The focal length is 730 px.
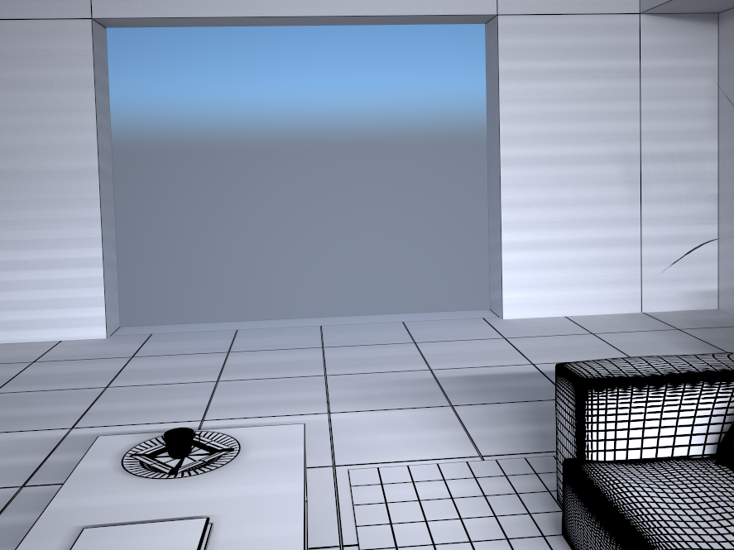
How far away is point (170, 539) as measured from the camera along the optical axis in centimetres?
170

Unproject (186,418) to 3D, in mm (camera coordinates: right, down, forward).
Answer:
(-867, 685, 3616)

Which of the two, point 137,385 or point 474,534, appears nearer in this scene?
point 474,534

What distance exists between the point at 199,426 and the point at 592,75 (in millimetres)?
3658

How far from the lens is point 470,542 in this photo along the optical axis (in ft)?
8.02

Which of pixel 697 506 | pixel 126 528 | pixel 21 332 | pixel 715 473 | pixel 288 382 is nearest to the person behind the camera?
pixel 126 528

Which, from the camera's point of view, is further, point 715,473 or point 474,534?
point 474,534

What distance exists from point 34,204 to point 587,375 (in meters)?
4.11

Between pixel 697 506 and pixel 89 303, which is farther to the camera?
pixel 89 303

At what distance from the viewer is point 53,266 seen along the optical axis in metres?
5.10

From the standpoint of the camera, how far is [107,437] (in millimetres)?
2365

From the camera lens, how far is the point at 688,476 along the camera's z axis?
85.7 inches

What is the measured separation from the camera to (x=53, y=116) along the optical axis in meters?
4.93

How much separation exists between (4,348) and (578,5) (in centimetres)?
467

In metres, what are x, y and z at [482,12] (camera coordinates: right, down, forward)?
(0.83, -1.88, 5.06)

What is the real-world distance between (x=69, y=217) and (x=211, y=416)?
2205 mm

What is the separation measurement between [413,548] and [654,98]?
161 inches

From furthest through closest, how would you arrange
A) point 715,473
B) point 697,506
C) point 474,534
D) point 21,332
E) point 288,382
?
point 21,332 > point 288,382 > point 474,534 > point 715,473 > point 697,506

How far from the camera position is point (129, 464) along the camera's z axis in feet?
6.89

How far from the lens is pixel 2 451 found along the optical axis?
10.8 feet

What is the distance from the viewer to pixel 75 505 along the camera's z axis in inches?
75.6

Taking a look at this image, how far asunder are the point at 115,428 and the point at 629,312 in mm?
3746

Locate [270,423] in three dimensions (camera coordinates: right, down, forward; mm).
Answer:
(-454, 689, 3530)
